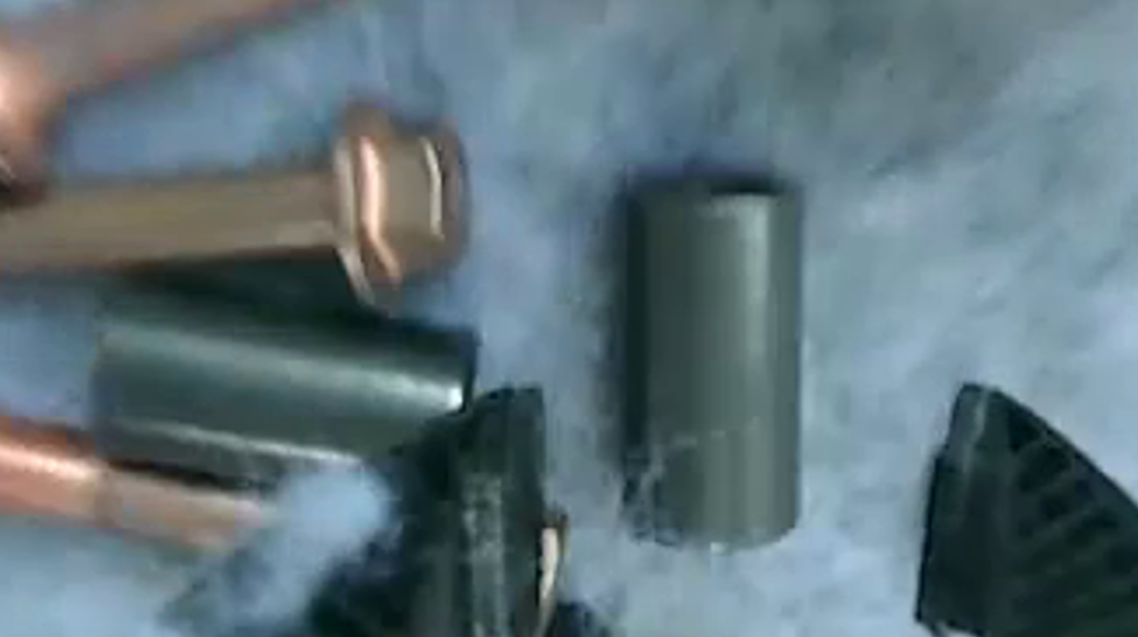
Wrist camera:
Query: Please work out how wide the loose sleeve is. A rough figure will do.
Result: 0.02 m
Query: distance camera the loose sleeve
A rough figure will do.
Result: 0.15 m
